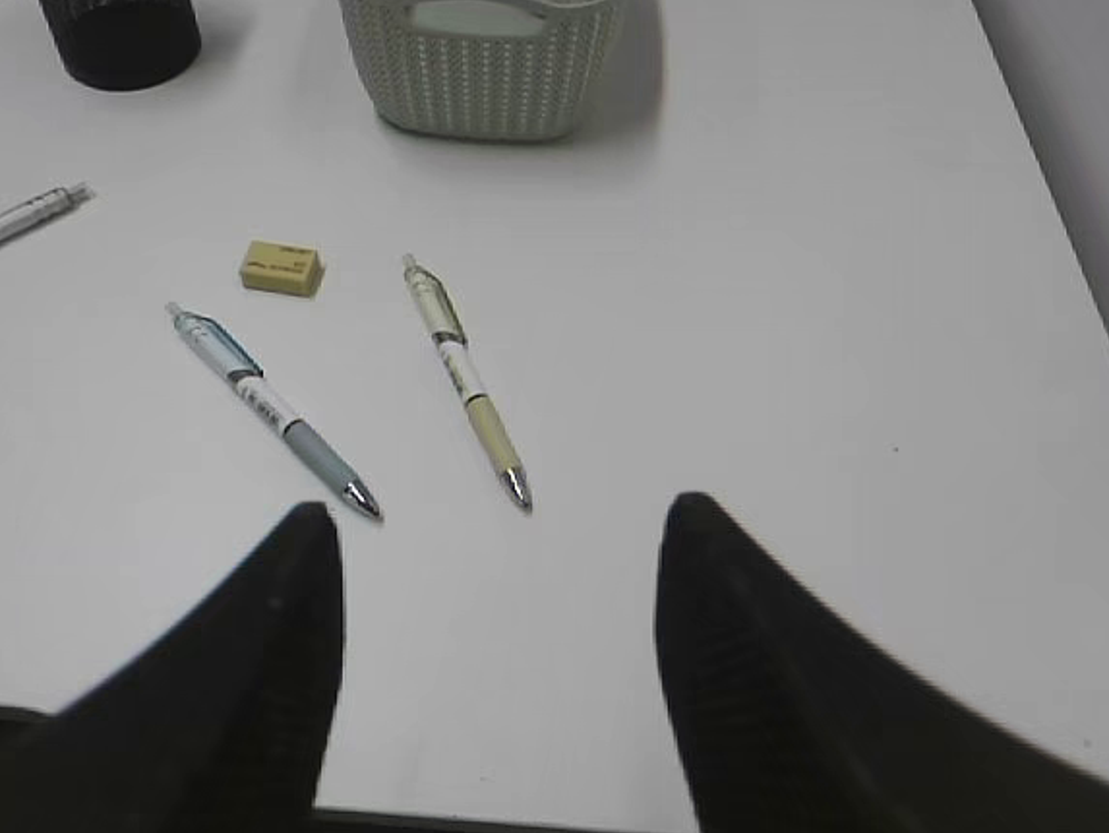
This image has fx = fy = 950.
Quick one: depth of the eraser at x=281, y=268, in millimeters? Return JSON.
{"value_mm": 439}
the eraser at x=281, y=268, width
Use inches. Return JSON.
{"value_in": 0.9}
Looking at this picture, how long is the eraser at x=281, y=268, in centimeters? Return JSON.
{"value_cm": 3.6}
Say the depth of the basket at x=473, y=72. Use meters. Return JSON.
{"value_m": 0.468}
